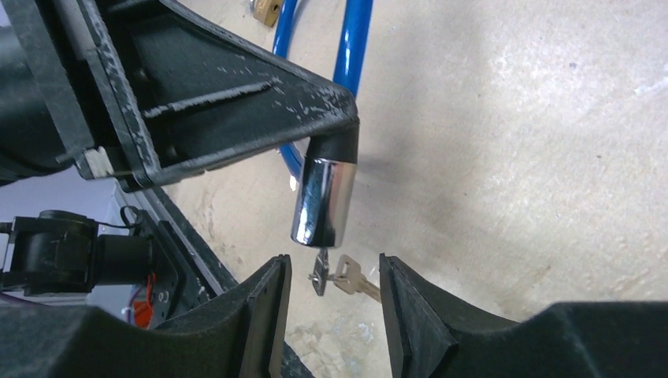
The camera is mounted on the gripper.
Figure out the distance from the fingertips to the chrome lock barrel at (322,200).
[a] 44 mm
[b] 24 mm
b
